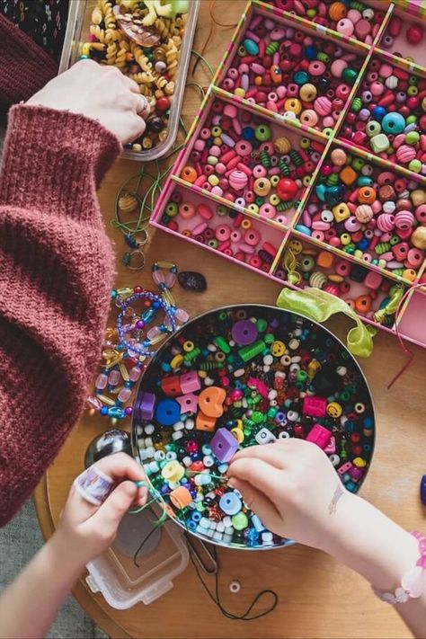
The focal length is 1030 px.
**Before the grasp: does the green ribbon @ 325,310 fit within a 0.014 m grip aperture? Yes or no?**
No.

**Before the grasp: does the tray of mixed beads fit within a 0.4 m grip aperture? Yes or no?**
Yes.

**Before the grasp: does the clear plastic container @ 149,561 fit within a 0.19 m grip aperture? Yes or no?**
Yes.

